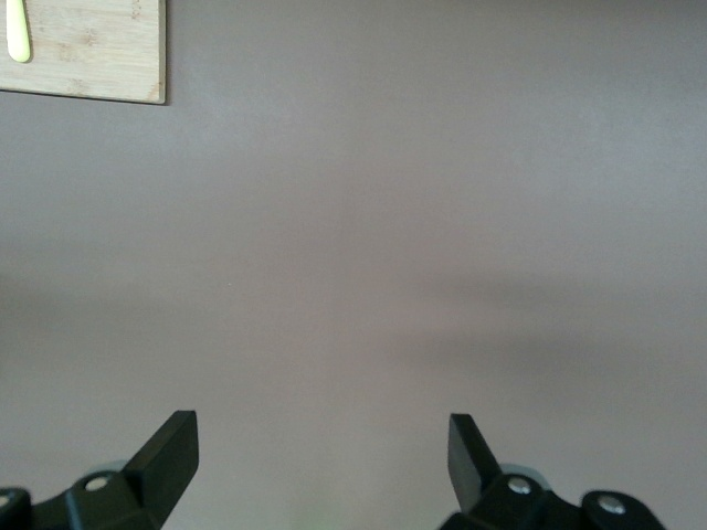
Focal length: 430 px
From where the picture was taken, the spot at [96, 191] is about 54.5 centimetres away.
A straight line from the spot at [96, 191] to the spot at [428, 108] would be 43.2 centimetres long.
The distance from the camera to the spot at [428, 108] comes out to 51.9 centimetres.
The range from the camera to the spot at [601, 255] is 55.4 centimetres.
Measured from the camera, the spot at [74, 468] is 63.2 centimetres away.
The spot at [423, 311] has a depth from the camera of 57.3 centimetres.
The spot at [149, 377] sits 59.9 centimetres from the camera.
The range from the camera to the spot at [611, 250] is 55.2 centimetres.
